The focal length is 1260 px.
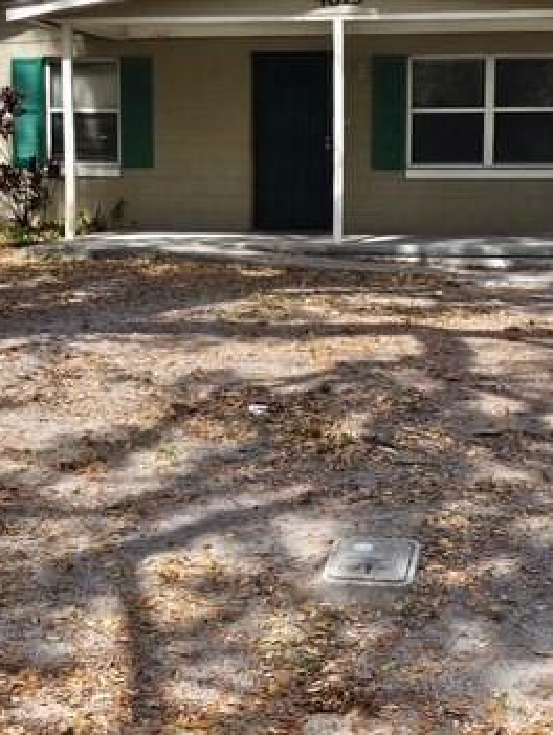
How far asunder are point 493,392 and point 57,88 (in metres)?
10.2

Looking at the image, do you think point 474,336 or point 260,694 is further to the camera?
point 474,336

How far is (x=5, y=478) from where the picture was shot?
17.5ft

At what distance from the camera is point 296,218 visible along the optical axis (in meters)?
15.5

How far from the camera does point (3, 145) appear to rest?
51.7 feet

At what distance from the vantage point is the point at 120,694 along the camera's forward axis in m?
3.40

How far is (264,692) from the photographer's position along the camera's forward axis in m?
3.41

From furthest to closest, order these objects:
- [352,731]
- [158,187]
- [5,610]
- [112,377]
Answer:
1. [158,187]
2. [112,377]
3. [5,610]
4. [352,731]

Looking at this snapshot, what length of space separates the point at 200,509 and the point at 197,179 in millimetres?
10839

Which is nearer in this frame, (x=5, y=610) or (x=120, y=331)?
(x=5, y=610)

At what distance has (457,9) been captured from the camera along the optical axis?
1278cm

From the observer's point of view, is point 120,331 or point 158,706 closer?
point 158,706

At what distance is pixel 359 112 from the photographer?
1478cm

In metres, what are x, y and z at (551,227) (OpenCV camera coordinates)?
(3.17, -1.61, 14.44)

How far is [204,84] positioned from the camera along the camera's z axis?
1516cm

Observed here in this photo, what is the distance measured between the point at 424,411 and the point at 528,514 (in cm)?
162

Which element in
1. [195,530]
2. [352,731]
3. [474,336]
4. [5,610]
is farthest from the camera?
[474,336]

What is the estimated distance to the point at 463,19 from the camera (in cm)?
1281

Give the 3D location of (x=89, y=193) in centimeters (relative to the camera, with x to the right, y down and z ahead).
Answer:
(-233, -216, 1559)

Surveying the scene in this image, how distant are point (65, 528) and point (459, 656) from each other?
1.73m

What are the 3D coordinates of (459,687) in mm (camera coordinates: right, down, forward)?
(495, 864, 3423)

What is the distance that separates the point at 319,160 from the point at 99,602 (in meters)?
11.8

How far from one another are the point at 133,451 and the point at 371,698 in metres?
2.62
